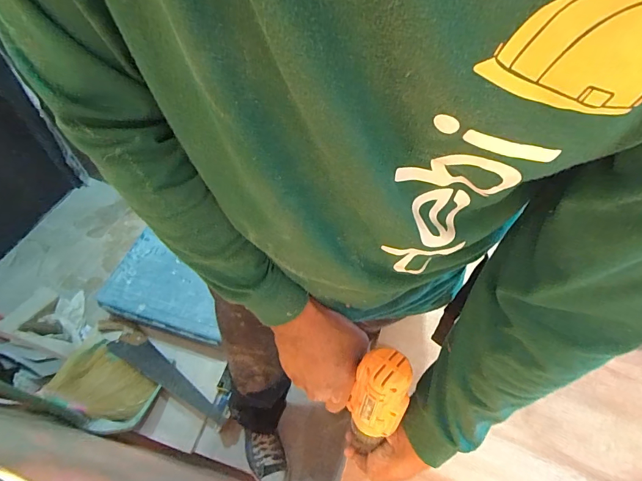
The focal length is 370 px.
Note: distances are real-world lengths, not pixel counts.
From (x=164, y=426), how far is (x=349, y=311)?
989 millimetres

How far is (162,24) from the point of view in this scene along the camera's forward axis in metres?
0.187

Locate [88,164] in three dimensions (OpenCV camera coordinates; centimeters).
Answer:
(-148.7, -48.5, 236.8)

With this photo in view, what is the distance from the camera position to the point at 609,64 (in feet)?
0.475

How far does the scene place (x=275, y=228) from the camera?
0.272 metres

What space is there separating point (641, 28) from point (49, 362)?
193.1cm

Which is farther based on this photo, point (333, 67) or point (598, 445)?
point (598, 445)

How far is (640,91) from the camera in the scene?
0.147 metres

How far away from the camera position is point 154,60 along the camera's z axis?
205 mm

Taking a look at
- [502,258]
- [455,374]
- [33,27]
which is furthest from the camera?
[455,374]

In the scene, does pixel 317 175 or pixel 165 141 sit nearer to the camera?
pixel 317 175

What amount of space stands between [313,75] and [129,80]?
14.4 centimetres

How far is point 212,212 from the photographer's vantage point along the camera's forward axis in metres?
0.321

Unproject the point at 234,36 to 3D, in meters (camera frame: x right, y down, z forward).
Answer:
(-0.042, -0.100, 0.181)

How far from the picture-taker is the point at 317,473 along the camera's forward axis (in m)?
1.082

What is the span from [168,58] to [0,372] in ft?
5.778

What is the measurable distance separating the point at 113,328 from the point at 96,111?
122.4 cm

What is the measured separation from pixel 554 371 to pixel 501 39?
0.914 ft

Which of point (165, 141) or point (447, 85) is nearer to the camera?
point (447, 85)

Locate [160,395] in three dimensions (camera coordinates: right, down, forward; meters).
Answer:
(-0.508, 0.492, 1.171)

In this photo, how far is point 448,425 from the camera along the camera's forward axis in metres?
0.394

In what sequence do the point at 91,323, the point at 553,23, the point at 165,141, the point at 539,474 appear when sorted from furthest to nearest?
the point at 91,323 → the point at 539,474 → the point at 165,141 → the point at 553,23

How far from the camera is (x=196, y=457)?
1072 mm
